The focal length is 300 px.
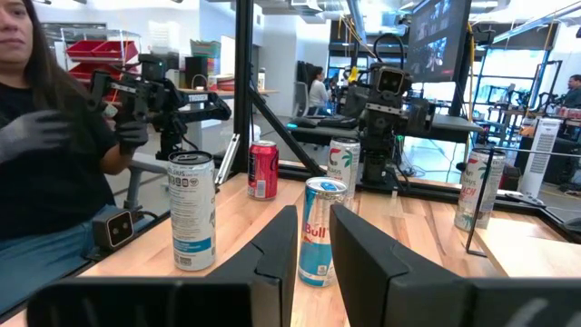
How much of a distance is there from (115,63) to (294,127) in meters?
3.340

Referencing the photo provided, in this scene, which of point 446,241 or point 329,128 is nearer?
point 446,241

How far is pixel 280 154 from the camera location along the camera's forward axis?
35.15 inches

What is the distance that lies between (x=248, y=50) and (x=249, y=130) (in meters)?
0.200

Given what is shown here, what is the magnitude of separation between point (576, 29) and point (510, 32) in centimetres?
71.7

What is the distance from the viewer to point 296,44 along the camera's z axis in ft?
15.599

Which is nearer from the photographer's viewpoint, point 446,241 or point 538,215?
point 446,241

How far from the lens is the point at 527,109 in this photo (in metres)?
3.885

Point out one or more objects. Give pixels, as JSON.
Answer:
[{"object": "person", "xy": [45, 136]}]

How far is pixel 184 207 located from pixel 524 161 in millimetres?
4190

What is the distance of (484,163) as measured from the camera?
47.6 cm

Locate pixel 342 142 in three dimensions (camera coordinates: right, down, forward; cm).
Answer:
(9.9, -4.3, 53.4)

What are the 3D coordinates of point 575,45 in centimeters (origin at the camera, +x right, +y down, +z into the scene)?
(388.9, -162.6, 395.6)

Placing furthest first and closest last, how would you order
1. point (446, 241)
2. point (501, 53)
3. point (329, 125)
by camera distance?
1. point (501, 53)
2. point (329, 125)
3. point (446, 241)

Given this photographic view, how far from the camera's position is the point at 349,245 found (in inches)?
3.16

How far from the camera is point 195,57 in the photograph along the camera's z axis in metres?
2.090

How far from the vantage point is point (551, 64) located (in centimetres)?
397.4

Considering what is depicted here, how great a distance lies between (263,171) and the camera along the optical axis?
60.7 centimetres
